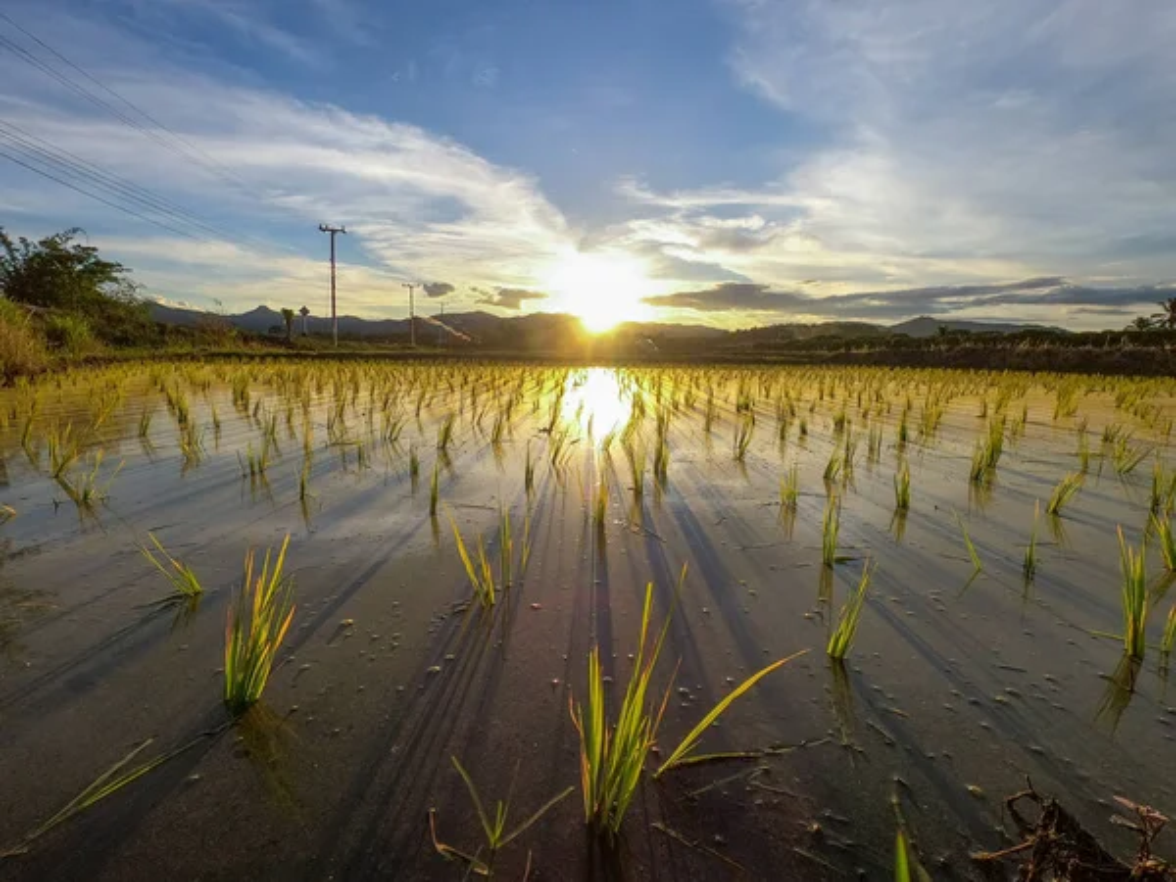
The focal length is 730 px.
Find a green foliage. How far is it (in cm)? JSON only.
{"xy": [255, 630], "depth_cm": 92.0}
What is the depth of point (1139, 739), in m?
0.90
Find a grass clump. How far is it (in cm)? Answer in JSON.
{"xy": [634, 730], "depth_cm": 80.5}
